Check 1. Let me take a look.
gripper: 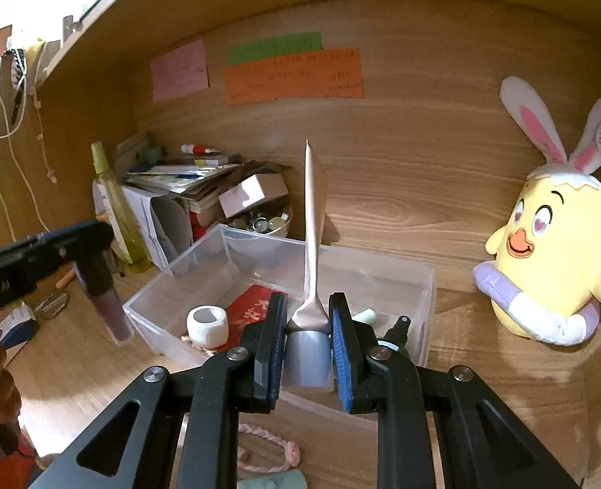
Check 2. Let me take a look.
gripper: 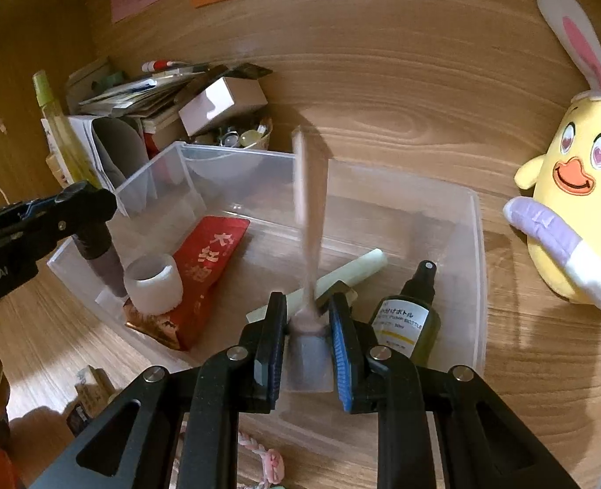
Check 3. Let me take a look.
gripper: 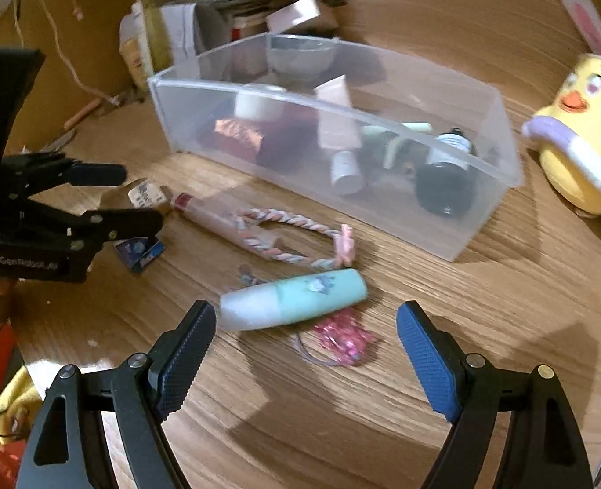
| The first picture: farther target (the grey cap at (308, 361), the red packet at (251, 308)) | The red packet |
